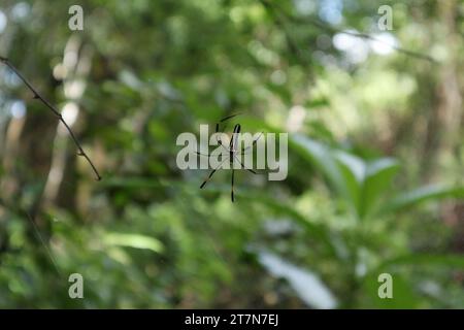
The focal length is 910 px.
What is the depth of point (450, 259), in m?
1.63
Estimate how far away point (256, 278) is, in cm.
222.8
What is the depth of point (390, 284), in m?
1.61
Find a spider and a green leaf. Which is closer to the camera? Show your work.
Spider: at (230, 153), depth ~ 108.9 cm
Green leaf: at (299, 281), depth ~ 172.6 cm
Compare the depths: 108.9 < 172.6
Answer: spider
